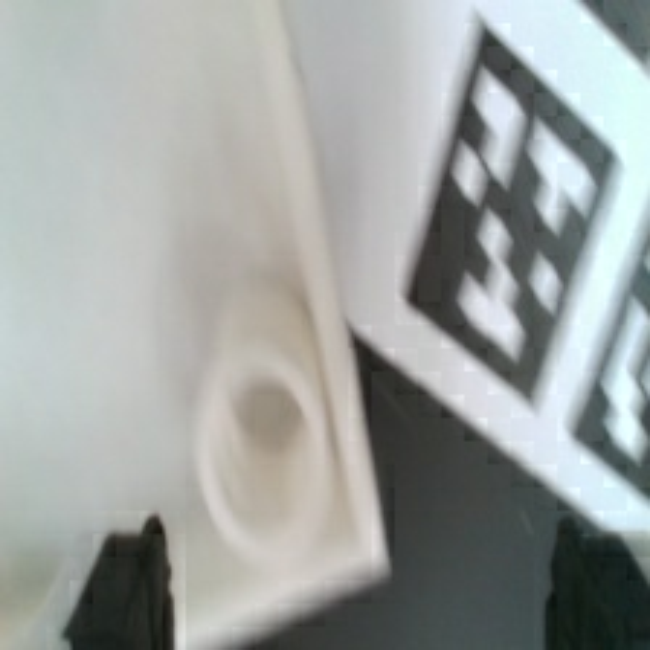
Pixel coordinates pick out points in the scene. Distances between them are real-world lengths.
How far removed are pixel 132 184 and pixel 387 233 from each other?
0.244ft

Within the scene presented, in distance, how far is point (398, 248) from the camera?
0.456 ft

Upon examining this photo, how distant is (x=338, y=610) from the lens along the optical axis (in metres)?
0.165

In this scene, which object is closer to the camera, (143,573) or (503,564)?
(143,573)

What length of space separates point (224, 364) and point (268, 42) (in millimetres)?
50

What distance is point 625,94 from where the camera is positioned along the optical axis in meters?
0.132

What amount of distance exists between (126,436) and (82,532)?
0.026 meters

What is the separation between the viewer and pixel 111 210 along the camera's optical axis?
5.20 inches

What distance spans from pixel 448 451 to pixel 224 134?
0.299 ft

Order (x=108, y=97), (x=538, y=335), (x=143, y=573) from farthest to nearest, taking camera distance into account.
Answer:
1. (x=538, y=335)
2. (x=108, y=97)
3. (x=143, y=573)

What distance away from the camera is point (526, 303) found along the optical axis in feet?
0.473

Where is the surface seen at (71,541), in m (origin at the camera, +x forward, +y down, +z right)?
(0.154, 0.042, -0.087)

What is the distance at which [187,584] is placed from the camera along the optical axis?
154 millimetres

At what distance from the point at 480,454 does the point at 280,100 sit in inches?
3.61

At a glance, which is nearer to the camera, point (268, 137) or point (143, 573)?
point (143, 573)

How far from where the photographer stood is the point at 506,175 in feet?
0.445

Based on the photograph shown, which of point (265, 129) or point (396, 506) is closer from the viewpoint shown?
point (265, 129)

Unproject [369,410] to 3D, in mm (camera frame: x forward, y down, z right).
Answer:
(149, 17, 13)

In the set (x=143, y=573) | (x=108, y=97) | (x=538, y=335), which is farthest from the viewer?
(x=538, y=335)

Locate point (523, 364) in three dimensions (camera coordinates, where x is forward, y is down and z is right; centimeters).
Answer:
(14.8, 0.8, 6.3)

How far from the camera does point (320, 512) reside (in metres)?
0.130

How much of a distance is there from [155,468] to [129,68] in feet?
0.231

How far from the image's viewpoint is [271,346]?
118mm
